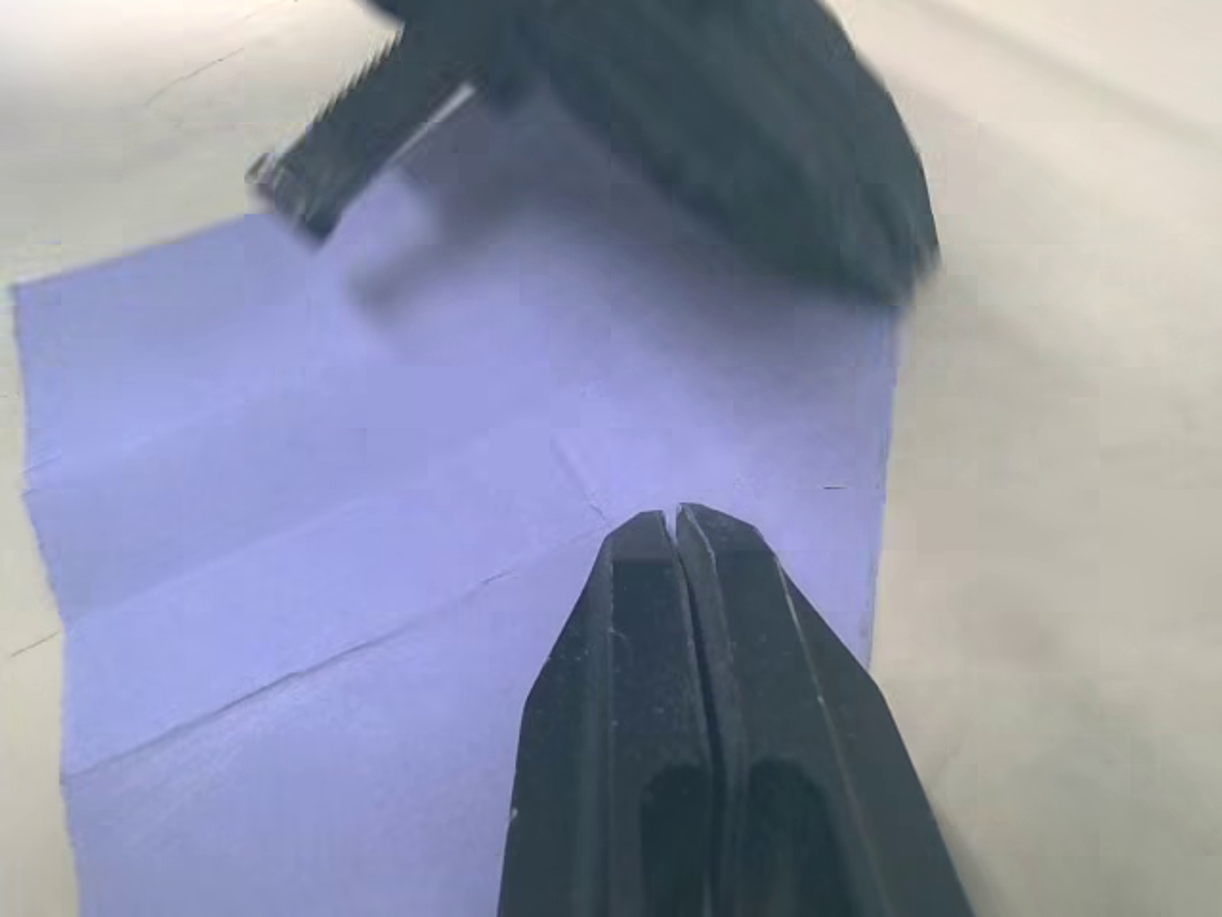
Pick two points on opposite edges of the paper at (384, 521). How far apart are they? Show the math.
Actual size ≈ 12.3 cm
Opposite edges: (46, 559), (885, 466)
Size in pixels = √((885 − 46)² + (559 − 466)²) = 844 px
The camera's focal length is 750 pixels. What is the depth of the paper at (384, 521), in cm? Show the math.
Depth = focal length × actual size / size in pixels = 750 × 12.3 / 844 = 10.9 cm
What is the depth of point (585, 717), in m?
0.061
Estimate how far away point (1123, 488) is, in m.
0.099
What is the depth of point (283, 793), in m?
0.087
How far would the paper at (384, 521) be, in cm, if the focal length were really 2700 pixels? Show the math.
Depth = focal length × actual size / size in pixels = 2700 × 12.3 / 844 = 39.3 cm
